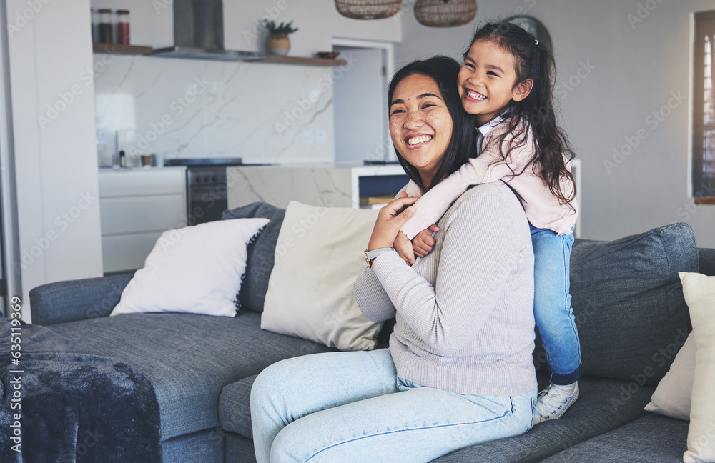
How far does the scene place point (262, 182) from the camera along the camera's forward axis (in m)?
4.30

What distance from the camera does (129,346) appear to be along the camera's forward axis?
2.21 meters

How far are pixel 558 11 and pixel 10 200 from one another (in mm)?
4656

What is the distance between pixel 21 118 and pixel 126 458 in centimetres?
290

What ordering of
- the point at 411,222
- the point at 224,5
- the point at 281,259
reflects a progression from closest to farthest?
the point at 411,222 → the point at 281,259 → the point at 224,5

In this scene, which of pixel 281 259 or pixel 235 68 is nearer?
pixel 281 259

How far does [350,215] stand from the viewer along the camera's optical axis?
235 cm

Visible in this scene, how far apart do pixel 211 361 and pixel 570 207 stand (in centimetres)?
112

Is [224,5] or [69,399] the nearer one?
[69,399]

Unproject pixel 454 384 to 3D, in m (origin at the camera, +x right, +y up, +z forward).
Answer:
(0.19, -0.31, 1.38)

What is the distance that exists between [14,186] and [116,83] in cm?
205

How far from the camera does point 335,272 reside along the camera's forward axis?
2240mm

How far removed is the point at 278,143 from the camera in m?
6.87

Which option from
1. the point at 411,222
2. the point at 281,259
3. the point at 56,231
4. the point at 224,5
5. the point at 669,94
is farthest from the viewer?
the point at 224,5

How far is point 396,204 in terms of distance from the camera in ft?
5.11

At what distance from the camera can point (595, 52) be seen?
5.88 m

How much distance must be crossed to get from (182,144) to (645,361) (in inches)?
206

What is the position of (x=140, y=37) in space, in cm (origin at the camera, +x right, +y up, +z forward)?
(-187, 167, 598)

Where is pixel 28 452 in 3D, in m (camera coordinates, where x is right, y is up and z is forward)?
(-0.78, -0.52, 1.64)

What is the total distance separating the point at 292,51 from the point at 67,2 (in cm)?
298

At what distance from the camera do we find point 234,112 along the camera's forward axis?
21.5 feet

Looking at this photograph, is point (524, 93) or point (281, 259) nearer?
point (524, 93)

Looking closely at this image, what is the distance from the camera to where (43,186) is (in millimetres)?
4117
